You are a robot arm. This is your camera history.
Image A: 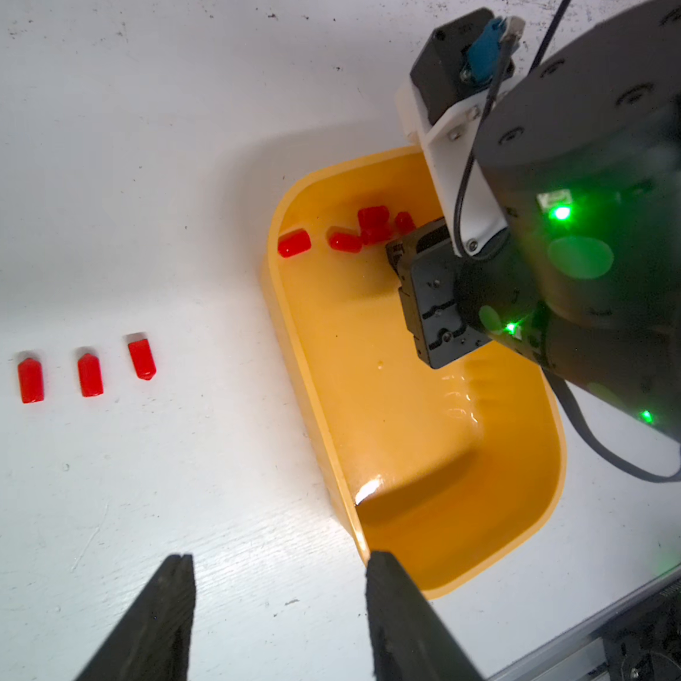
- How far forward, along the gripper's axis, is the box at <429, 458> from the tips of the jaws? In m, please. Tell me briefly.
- To be level with the box at <429, 458>, the gripper must still advance 0.175 m.
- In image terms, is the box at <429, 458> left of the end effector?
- No.
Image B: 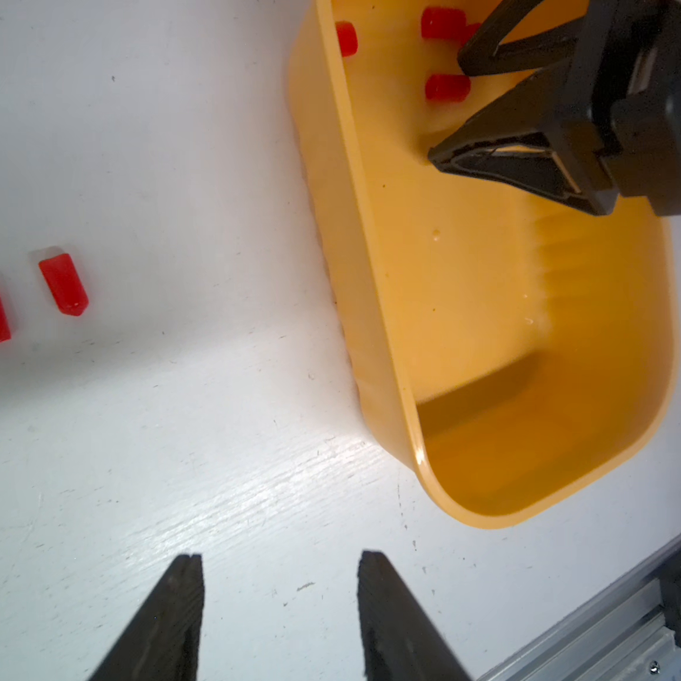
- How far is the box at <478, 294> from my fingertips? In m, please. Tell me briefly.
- The distance separating the box at <478, 294> from the fingertips is 0.198 m.
